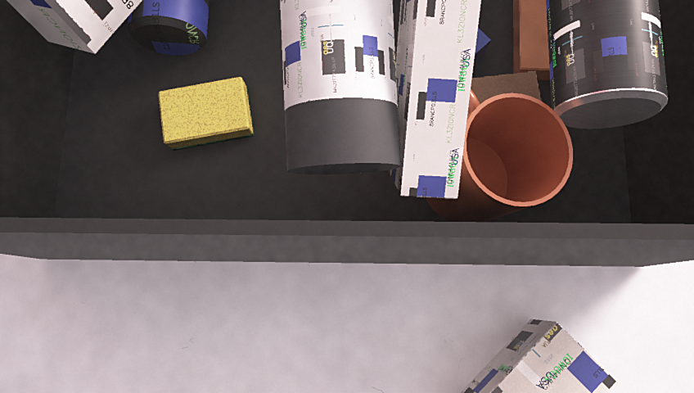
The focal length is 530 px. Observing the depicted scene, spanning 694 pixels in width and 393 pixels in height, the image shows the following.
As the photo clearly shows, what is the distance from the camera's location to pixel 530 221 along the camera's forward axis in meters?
0.527

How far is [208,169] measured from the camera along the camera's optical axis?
54.8 centimetres

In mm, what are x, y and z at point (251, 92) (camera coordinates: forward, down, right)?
(563, -110, -101)

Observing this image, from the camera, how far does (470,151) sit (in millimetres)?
480

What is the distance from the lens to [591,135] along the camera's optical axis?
54.3 cm

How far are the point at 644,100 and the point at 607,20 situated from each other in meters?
0.058

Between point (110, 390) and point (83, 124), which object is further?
point (83, 124)

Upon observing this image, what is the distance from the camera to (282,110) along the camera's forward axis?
0.558m

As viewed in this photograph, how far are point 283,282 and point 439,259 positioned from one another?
0.160m

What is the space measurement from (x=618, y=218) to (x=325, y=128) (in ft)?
1.159

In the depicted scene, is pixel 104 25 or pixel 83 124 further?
pixel 83 124

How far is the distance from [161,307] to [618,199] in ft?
1.531

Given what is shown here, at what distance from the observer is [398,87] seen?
388 mm

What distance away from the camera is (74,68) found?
0.575m

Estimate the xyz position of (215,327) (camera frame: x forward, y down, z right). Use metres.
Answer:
(0.520, 0.129, -0.129)

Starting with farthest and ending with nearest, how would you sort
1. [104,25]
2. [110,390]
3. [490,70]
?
[490,70]
[110,390]
[104,25]

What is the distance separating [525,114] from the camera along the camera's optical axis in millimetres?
405

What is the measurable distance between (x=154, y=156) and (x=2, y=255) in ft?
0.597

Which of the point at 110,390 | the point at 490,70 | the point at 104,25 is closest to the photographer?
the point at 104,25

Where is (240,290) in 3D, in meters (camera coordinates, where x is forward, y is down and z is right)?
(0.526, 0.093, -0.106)

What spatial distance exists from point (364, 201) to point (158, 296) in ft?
0.742

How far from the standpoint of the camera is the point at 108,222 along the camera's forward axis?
0.318 m
